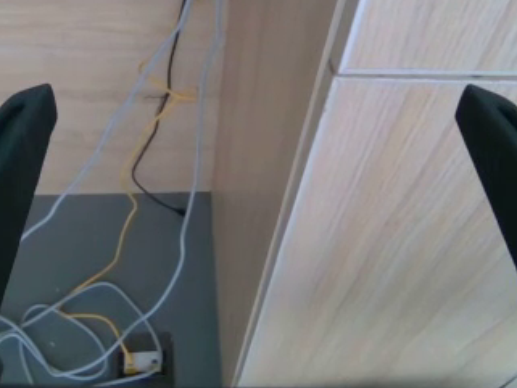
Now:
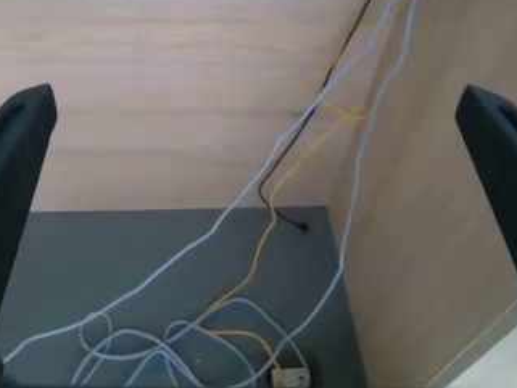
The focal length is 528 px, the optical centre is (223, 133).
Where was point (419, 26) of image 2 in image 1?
[232, 5]
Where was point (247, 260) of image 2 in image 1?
[118, 244]
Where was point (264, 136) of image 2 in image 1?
[125, 119]
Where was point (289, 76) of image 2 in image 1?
[131, 58]
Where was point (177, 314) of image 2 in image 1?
[38, 298]
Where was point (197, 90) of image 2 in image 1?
[42, 72]
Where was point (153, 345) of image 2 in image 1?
[8, 328]
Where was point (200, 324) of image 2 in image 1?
[59, 308]
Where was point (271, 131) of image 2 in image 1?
[130, 114]
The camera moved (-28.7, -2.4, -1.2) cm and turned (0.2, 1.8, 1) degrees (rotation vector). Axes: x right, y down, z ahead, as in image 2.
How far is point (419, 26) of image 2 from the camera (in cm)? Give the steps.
In image 1: (232, 5)
Lens distortion: small
With the camera's turn undone = (232, 5) rotated by (-0.2, -1.8, -1) degrees = (213, 7)
Disparity in x = 213 - 419 = -206 px
Pixels from centre = 213 - 223 = -10 px
Depth = (focal length × move right - pixels from centre × move ahead) / disparity = (528 × (-28.7) - (-10) × (-1.2)) / (-206) = (-15153.6 - 12) / (-206) = -15165.6 / (-206) = 73.6 cm
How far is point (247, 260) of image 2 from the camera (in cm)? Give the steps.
In image 1: (118, 244)
Lens distortion: small
With the camera's turn undone = (118, 244) rotated by (-0.2, -1.8, -1) degrees = (103, 249)
Disparity in x = 103 - 247 = -144 px
Pixels from centre = 103 - 223 = -120 px
Depth = (focal length × move right - pixels from centre × move ahead) / disparity = (528 × (-28.7) - (-120) × (-1.2)) / (-144) = (-15153.6 - 144) / (-144) = -15297.6 / (-144) = 106.2 cm
